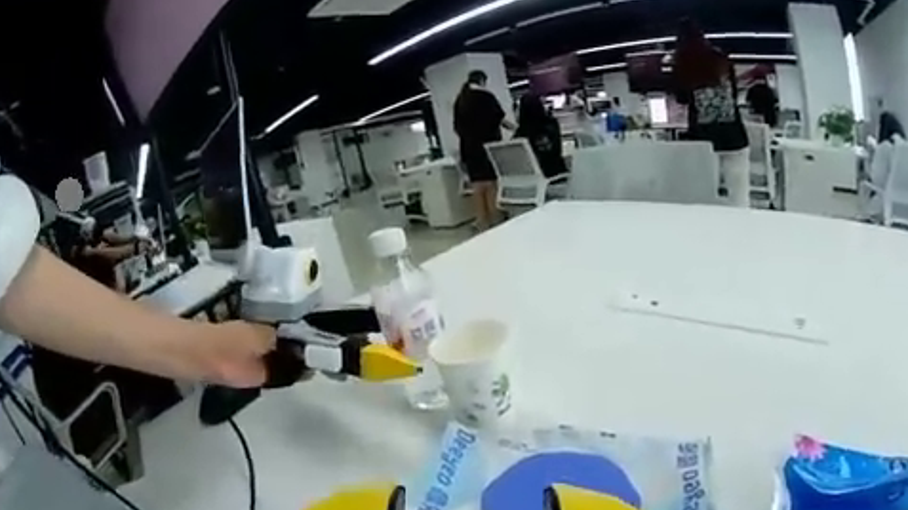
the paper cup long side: 92 millimeters
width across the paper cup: 53 millimeters
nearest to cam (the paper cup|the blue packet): the blue packet
